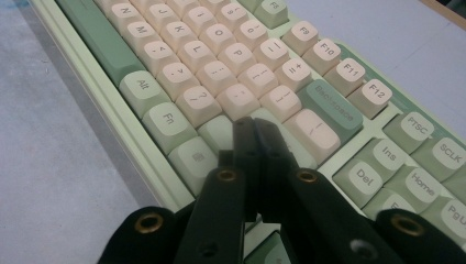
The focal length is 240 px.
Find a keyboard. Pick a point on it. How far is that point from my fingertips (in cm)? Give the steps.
Where the fingertips would meet: at (251, 145), depth ≈ 11.2 cm
Keyboard: at (220, 66), depth ≈ 13.1 cm
Ahead = object depth − fingertip depth = 13.1 − 11.2 = 1.9 cm
Right of the fingertips ≈ -1.5 cm
Down from the fingertips ≈ -4.2 cm
Total distance = √(ahead² + right² + down²) = √(1.9² + (-1.5)² + (-4.2)²) = 4.8 cm
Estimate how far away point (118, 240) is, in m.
0.053
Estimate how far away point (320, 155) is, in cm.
11.6
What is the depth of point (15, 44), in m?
0.149
